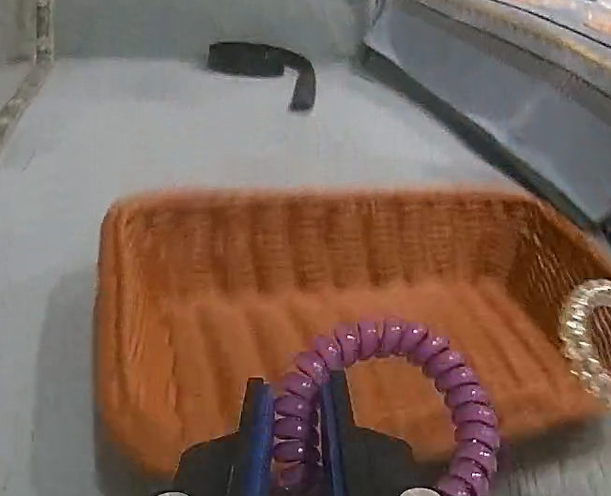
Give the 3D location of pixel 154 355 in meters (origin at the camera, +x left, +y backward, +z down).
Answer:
(0.074, -0.272, 0.053)

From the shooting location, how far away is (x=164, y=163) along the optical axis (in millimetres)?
536

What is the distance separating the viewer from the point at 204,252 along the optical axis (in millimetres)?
333

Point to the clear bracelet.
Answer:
[610, 345]

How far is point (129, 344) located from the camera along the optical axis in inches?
8.65

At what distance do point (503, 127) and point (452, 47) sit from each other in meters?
0.218

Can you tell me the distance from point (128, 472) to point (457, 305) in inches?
8.87

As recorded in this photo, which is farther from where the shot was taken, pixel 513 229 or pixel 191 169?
pixel 191 169

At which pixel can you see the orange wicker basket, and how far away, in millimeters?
[263,279], 347 millimeters

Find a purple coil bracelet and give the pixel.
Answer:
(432,373)

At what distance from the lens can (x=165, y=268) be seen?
1.064 ft

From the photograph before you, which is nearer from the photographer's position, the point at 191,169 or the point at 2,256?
the point at 2,256

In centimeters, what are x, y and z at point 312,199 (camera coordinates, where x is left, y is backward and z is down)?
(-0.4, -34.4, -2.9)

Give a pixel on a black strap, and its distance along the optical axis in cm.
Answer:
(267, 64), 96.6 cm

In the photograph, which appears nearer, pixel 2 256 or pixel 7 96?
pixel 2 256

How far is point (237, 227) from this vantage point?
0.336 meters

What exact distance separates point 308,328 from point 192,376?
0.075 metres

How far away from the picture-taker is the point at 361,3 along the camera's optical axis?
3.543 feet

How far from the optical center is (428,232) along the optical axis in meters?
0.374

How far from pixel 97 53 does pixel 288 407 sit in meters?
1.004

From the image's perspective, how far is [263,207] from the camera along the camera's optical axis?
13.29 inches
